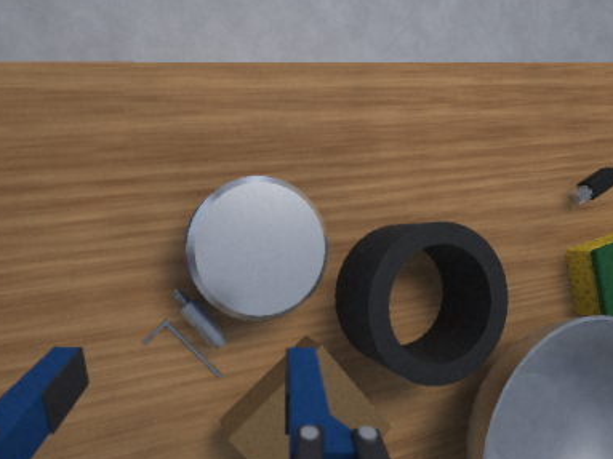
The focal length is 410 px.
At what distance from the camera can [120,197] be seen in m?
0.241

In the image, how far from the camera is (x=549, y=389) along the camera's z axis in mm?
348

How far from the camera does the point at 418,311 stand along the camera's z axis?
12.23 inches

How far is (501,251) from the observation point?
13.34 inches

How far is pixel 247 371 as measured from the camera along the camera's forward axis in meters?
0.264

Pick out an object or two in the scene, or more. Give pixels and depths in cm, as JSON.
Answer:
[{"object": "plug", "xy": [594, 186], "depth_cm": 35.7}, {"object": "hex key", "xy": [186, 343], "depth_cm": 24.9}, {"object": "box", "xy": [266, 416], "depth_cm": 23.7}, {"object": "bowl", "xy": [576, 448], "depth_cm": 35.2}, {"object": "can", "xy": [256, 248], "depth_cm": 23.3}]

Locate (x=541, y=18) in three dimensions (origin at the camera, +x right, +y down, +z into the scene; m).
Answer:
(0.676, -0.604, 1.258)

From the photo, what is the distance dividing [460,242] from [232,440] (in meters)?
0.184

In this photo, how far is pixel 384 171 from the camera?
303 millimetres

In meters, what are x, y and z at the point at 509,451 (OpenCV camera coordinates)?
(0.164, 0.182, 0.333)

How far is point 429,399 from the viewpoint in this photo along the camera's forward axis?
0.313 metres

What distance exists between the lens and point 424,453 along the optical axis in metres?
0.310
